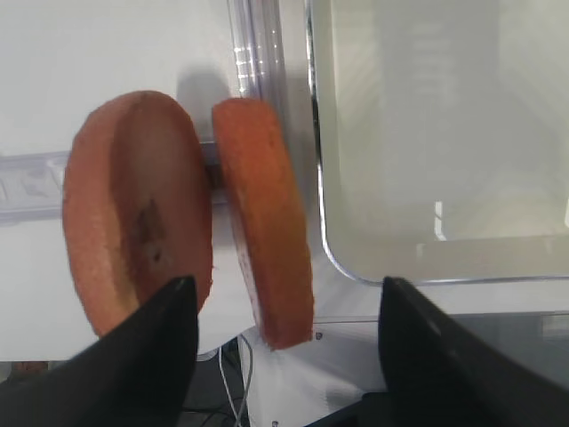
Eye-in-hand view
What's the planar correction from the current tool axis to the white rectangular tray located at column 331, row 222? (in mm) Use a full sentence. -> The in-plane displacement from the gripper axis to the white rectangular tray located at column 331, row 222 amounts to 23 millimeters to the right and 24 millimeters down.
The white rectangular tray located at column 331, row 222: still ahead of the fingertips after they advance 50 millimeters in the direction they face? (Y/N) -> Y
